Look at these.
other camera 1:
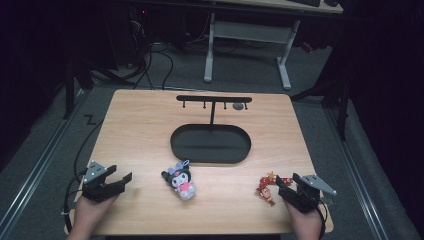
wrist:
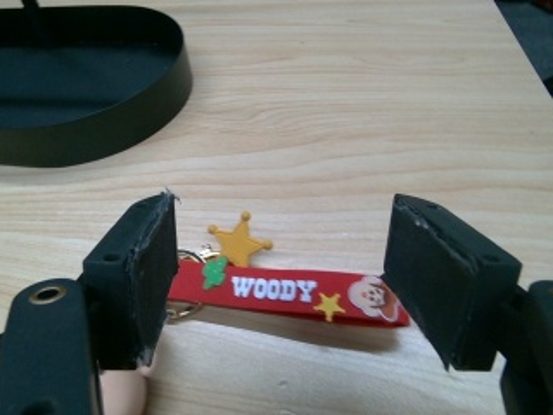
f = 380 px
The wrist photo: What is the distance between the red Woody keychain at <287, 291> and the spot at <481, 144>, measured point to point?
approx. 143 millimeters
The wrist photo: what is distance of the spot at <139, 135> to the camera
approx. 222 millimeters
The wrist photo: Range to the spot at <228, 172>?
approx. 206 millimeters
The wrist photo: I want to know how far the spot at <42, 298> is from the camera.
approx. 66 millimeters
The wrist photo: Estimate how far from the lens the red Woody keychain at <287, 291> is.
approx. 143 millimeters
